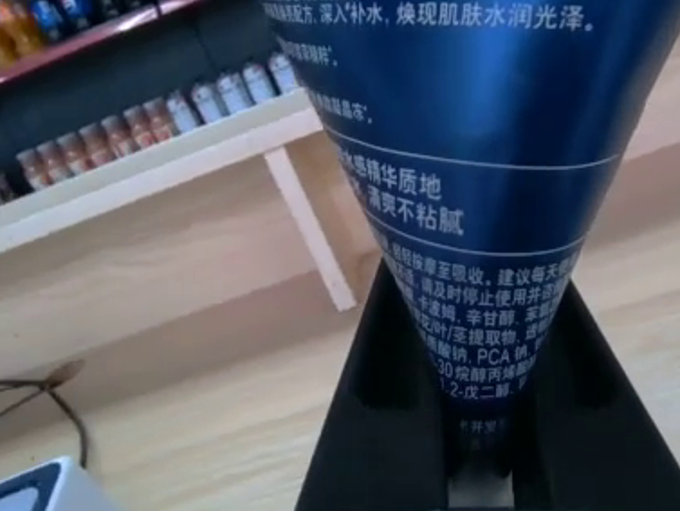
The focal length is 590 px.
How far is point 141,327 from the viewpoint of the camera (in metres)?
0.669

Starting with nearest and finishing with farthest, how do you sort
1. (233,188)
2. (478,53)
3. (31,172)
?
(478,53) < (233,188) < (31,172)

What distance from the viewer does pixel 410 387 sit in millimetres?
84

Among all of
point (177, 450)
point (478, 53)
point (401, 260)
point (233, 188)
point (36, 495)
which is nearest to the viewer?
point (478, 53)

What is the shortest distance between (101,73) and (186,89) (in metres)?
0.273

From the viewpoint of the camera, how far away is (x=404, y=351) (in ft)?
0.296

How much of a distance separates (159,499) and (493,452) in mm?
375

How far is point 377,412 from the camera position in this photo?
0.081 metres

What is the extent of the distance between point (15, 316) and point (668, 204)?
657 mm

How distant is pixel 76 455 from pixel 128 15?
1.558 meters

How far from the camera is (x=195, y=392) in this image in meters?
0.508

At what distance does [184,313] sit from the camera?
0.655 meters

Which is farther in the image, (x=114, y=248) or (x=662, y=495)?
(x=114, y=248)

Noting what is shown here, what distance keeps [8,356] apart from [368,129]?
754 millimetres

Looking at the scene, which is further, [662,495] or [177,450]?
[177,450]

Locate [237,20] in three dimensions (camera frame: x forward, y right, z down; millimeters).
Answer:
(1818, -302, -698)

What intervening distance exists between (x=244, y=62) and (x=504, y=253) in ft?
6.313

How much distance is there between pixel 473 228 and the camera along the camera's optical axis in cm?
6.3

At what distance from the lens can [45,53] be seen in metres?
1.792

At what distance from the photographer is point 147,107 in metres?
1.823

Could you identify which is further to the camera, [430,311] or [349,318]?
[349,318]

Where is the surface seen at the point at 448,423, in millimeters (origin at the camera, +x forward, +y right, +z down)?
(86, 16, 25)

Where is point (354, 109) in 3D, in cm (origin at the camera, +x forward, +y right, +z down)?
(6.2, 0.2, -1.5)
